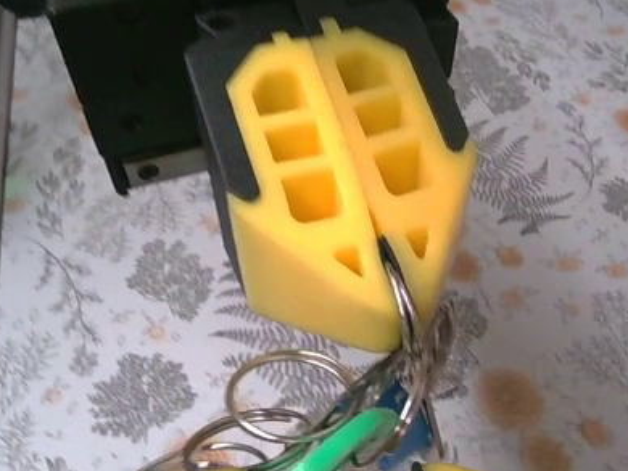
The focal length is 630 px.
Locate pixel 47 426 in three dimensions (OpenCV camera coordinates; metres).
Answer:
(-0.156, 0.113, 0.367)

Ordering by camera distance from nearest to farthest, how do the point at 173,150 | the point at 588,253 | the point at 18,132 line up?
the point at 173,150, the point at 588,253, the point at 18,132

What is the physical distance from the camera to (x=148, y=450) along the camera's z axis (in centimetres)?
36.0

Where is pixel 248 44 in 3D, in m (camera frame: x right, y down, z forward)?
(-0.013, -0.040, 0.132)

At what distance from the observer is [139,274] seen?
0.44 meters

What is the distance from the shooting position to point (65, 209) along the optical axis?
48.0 cm

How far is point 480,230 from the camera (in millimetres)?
478

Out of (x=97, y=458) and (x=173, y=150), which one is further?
(x=97, y=458)

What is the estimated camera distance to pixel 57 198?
488 mm

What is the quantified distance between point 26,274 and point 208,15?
0.35 metres

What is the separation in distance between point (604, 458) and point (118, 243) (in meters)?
0.35

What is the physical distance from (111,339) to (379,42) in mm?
327

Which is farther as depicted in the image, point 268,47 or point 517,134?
point 517,134

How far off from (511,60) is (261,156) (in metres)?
0.57

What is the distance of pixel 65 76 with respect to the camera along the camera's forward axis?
58.8 cm

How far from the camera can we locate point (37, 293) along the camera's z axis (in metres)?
0.43

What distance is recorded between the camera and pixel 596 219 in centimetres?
49.0
